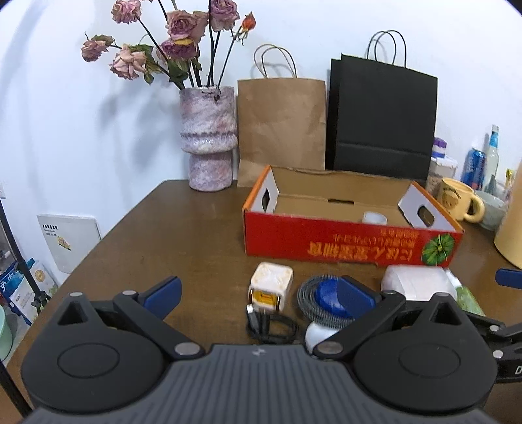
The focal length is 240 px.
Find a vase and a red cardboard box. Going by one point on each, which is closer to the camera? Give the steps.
Vase: pixel (209, 171), depth ≈ 54.1 cm
Red cardboard box: pixel (289, 231), depth ≈ 31.4 cm
Comparison: 31.4 < 54.1
Closer to the camera: red cardboard box
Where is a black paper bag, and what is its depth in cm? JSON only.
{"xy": [387, 111], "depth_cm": 44.6}
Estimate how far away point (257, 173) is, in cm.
57.8
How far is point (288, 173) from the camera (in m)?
0.511
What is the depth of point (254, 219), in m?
0.314
